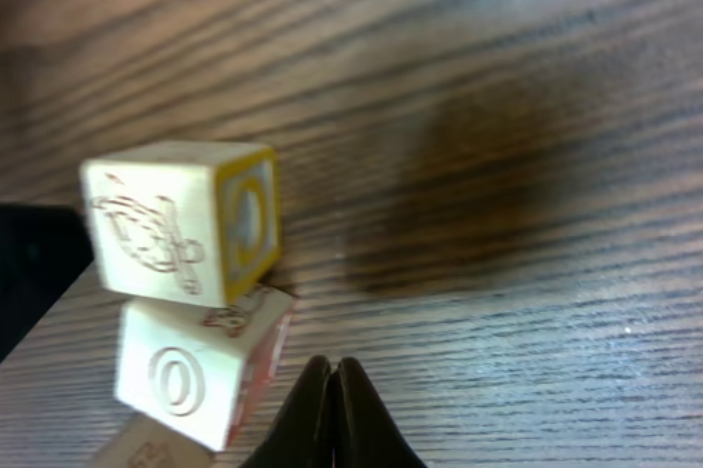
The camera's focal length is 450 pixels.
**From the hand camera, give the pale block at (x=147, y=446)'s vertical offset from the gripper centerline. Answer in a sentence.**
In the gripper's frame, the pale block at (x=147, y=446) sits relative to its pointing line, up or down, at 5.2 centimetres down.

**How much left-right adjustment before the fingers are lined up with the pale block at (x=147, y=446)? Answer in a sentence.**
Lining my fingers up with the pale block at (x=147, y=446) takes a sideways move of 5.8 centimetres left.

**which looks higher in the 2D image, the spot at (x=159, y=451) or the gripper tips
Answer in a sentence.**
In the 2D image, the gripper tips appear higher than the spot at (x=159, y=451).

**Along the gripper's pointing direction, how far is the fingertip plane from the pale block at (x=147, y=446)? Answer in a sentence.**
Counting only the direction the gripper points, the pale block at (x=147, y=446) is ahead of the jaw tips by 2.4 centimetres.

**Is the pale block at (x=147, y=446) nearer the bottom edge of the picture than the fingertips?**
Yes.

